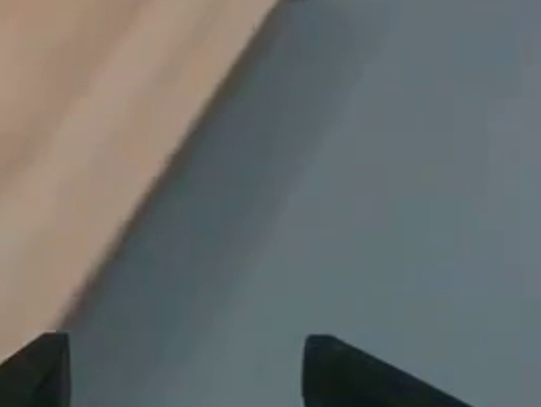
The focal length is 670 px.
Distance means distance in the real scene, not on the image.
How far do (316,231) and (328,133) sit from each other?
5.9 centimetres

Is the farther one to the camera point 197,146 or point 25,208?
point 197,146

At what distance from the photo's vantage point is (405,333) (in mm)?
350

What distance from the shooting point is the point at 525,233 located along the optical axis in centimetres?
38.8

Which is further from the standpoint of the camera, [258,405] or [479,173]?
[479,173]

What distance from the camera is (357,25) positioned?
1.382 feet

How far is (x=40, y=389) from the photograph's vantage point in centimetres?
7.9

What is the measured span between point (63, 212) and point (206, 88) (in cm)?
9.4

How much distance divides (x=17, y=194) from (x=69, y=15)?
0.10m

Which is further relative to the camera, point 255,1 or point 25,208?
point 255,1

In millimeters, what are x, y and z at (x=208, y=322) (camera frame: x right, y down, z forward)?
(-31, 58, 327)

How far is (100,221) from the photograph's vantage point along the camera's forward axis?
291 millimetres

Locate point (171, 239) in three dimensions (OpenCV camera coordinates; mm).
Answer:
(-51, 18, 339)

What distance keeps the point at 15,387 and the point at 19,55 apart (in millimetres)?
270

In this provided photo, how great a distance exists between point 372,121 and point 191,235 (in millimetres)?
124

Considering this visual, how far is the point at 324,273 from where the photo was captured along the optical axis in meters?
0.35

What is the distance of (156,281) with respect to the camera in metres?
0.33

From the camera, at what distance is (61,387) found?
8.9cm

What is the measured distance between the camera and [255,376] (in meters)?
0.32

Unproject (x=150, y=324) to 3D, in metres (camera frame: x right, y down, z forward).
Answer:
(-0.058, 0.059, 0.320)

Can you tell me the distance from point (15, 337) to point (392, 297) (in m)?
0.19
